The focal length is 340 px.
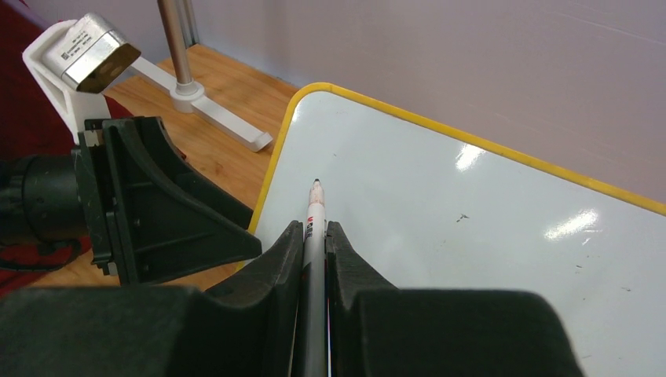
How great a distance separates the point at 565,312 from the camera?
0.208 m

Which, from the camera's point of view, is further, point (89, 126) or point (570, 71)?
point (570, 71)

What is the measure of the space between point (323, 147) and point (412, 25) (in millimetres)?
341

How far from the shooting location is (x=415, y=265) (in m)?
0.228

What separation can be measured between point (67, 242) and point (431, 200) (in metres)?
0.242

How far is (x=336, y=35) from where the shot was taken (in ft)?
1.805

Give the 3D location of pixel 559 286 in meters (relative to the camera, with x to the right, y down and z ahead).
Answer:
(0.142, 0.062, 0.207)

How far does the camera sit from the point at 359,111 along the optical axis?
224 mm

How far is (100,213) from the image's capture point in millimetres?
192

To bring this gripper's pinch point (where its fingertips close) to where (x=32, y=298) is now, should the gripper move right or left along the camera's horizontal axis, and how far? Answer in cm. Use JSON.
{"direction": "left", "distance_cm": 2.4}

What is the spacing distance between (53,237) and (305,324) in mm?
204

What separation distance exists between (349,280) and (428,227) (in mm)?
151

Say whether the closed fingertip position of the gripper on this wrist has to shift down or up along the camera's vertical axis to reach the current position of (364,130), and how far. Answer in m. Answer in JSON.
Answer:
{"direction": "up", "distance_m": 0.057}

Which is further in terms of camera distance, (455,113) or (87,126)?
(455,113)

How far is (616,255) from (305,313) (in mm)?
201

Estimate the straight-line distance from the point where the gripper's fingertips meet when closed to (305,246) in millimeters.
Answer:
19

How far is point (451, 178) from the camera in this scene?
215 mm

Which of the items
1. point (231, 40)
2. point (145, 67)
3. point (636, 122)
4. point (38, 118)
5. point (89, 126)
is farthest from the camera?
point (231, 40)

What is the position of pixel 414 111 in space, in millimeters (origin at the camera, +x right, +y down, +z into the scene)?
(140, -126, 564)

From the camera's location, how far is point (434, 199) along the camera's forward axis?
21.9cm

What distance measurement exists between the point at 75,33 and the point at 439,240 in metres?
0.249

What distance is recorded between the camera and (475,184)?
0.212m

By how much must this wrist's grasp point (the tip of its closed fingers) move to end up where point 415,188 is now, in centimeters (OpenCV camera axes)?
(6.1, -1.8, 7.2)

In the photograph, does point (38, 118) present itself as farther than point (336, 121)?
Yes

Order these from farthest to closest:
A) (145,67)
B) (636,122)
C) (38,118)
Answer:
(145,67)
(38,118)
(636,122)

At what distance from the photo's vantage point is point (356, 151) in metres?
0.228

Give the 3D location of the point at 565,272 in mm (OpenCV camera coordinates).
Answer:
(144, 52, 205)
